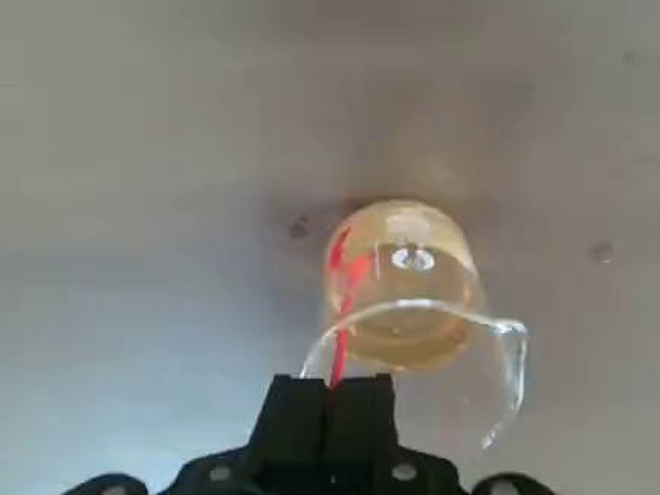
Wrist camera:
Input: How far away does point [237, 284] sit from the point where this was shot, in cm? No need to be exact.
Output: 30 cm.
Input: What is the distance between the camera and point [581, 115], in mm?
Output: 248 mm.
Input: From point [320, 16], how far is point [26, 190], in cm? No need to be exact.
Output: 16 cm.
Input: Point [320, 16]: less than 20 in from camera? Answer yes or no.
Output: Yes.
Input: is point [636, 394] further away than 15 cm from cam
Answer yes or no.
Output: Yes.
